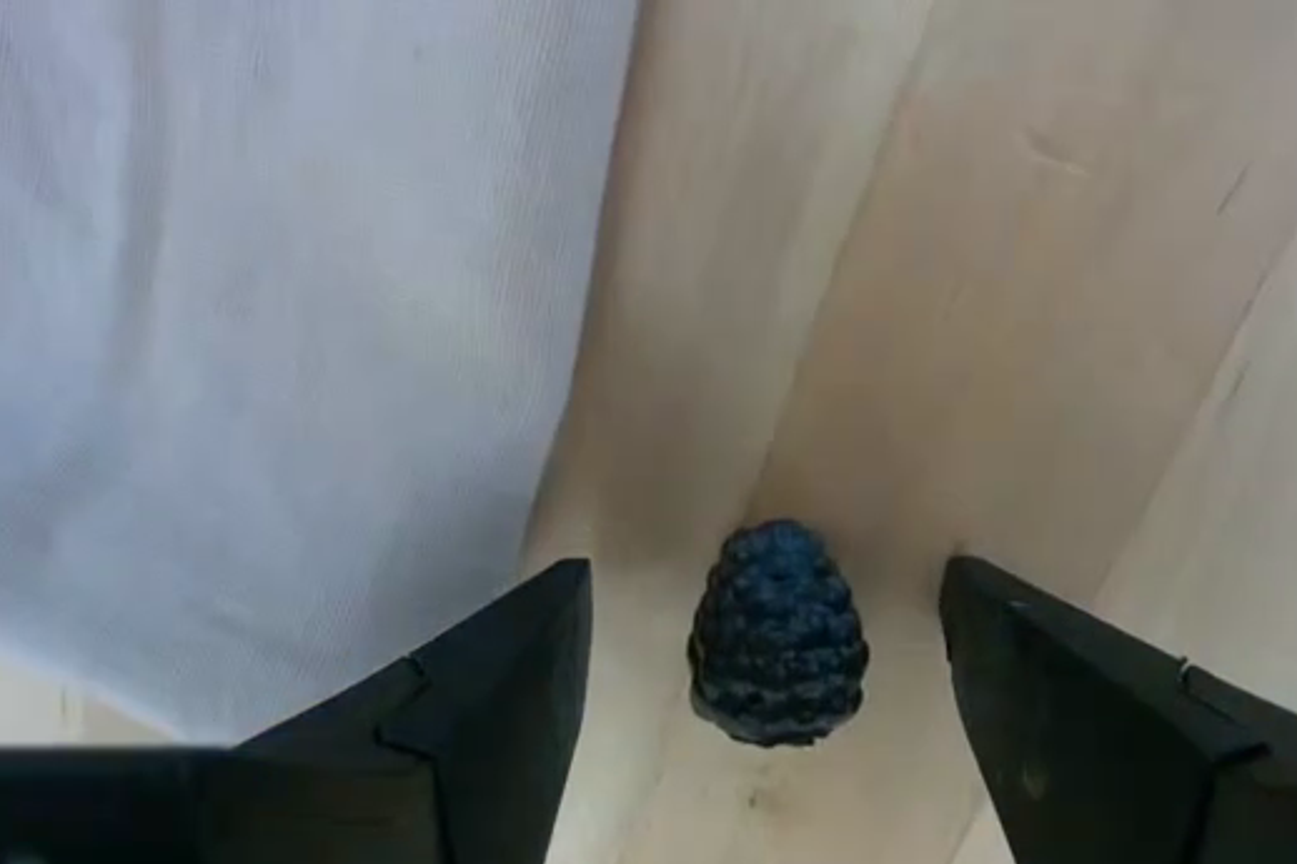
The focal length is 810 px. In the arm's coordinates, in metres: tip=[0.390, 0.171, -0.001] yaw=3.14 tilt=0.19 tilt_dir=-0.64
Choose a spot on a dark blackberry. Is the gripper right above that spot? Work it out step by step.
Dark blackberry: pixel (774, 634)
Where the gripper would land: (775, 599)
Offset right in the image: about 0.001 m
Offset up in the image: about 0.002 m
Image right, in the arm's axes = (cos(yaw), sin(yaw)) = (cos(3.14), sin(3.14)) = (-1.000, 0.002)
Image up, in the arm's axes = (-sin(yaw), cos(yaw)) = (-0.002, -1.000)
Move = offset right * image right + offset up * image up = 0.001 * (-1.000, 0.002) + 0.002 * (-0.002, -1.000) = (-0.001, -0.002) m
Goal = tip + move = (0.390, 0.171) + (-0.001, -0.002) = (0.389, 0.169) m
Length of the move = sqrt((-0.001)^2 + (-0.002)^2) = 0.002 m
Lined up (within 0.02 m)? 0.002 < 0.02, so yes
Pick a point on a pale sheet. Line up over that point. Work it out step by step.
Pale sheet: pixel (246, 301)
Where the gripper would land: (775, 599)
Offset right in the image: about -0.060 m
Offset up in the image: about 0.041 m
Image right, in the arm's axes = (cos(yaw), sin(yaw)) = (cos(3.14), sin(3.14)) = (-1.000, 0.002)
Image up, in the arm's axes = (-sin(yaw), cos(yaw)) = (-0.002, -1.000)
Move = offset right * image right + offset up * image up = -0.060 * (-1.000, 0.002) + 0.041 * (-0.002, -1.000) = (0.060, -0.041) m
Goal = tip + move = (0.390, 0.171) + (0.060, -0.041) = (0.450, 0.130) m
Length of the move = sqrt(0.060^2 + (-0.041)^2) = 0.073 m
Lined up before moving (within 0.02 m)? 0.073 >= 0.02, so no
